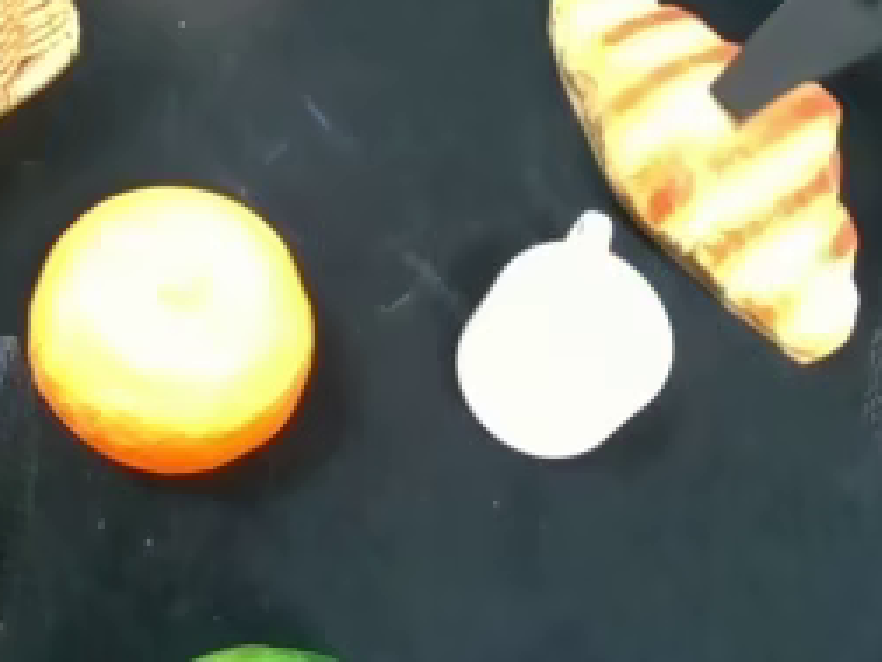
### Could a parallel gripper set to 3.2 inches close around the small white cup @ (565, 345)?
Yes

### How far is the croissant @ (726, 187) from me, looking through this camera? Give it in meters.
About 0.355 meters

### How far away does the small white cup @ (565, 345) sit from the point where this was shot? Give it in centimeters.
About 31.4 centimeters

